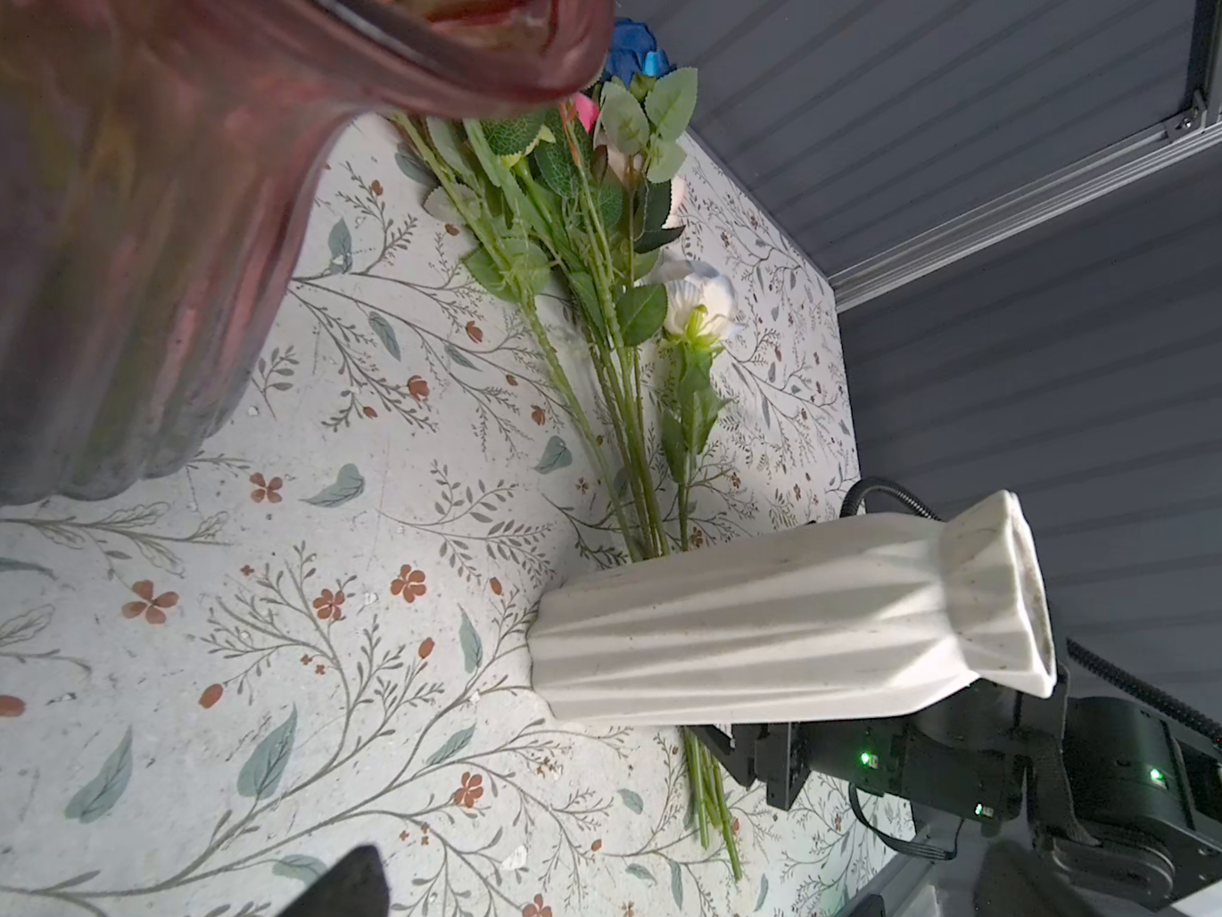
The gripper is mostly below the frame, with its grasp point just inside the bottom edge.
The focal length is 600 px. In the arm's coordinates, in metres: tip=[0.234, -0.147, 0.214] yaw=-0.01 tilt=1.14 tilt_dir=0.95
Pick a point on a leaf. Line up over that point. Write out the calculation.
Leaf: pixel (89, 805)
Spot straight below the gripper: (221, 834)
Offset right in the image ≈ -0.037 m
Offset up in the image ≈ 0.009 m
Image right, in the arm's axes = (cos(yaw), sin(yaw)) = (cos(-0.01), sin(-0.01)) = (1.000, -0.010)
Image up, in the arm's axes = (-sin(yaw), cos(yaw)) = (0.010, 1.000)
Move = offset right × image right + offset up × image up = -0.037 × (1.000, -0.010) + 0.009 × (0.010, 1.000) = (-0.037, 0.009) m
Target = tip + move = (0.234, -0.147) + (-0.037, 0.009) = (0.197, -0.138) m
Length of the move = √((-0.037)² + 0.009²) = 0.038 m
Already lined up (within 0.02 m)? 0.038 ≥ 0.02, so no
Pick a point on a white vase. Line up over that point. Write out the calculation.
White vase: pixel (856, 615)
Spot straight below the gripper: (221, 834)
Offset right in the image ≈ 0.126 m
Offset up in the image ≈ 0.067 m
Image right, in the arm's axes = (cos(yaw), sin(yaw)) = (cos(-0.01), sin(-0.01)) = (1.000, -0.010)
Image up, in the arm's axes = (-sin(yaw), cos(yaw)) = (0.010, 1.000)
Move = offset right × image right + offset up × image up = 0.126 × (1.000, -0.010) + 0.067 × (0.010, 1.000) = (0.127, 0.066) m
Target = tip + move = (0.234, -0.147) + (0.127, 0.066) = (0.361, -0.081) m
Length of the move = √(0.127² + 0.066²) = 0.143 m
Already lined up (within 0.02 m)? 0.143 ≥ 0.02, so no
